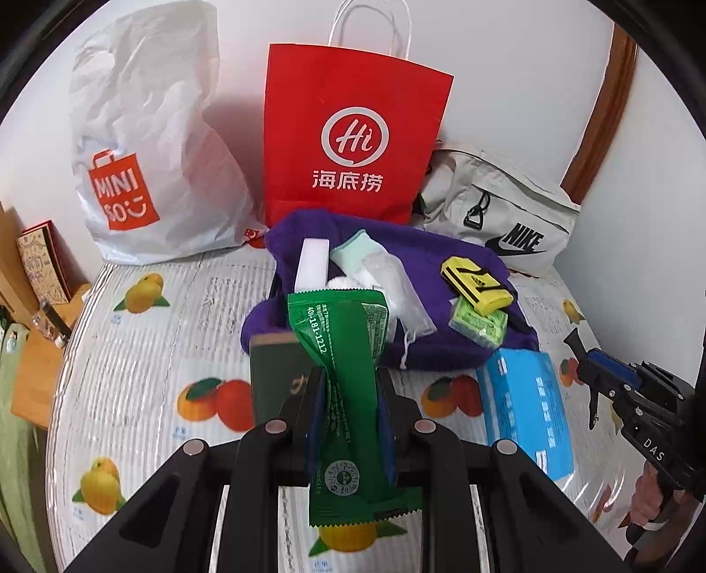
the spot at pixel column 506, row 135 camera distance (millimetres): 406
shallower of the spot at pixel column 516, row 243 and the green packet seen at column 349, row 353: green packet seen at column 349, row 353
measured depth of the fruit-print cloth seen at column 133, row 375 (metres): 0.21
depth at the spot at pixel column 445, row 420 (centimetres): 25
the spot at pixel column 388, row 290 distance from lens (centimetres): 28
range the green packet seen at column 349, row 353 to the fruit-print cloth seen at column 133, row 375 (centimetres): 25
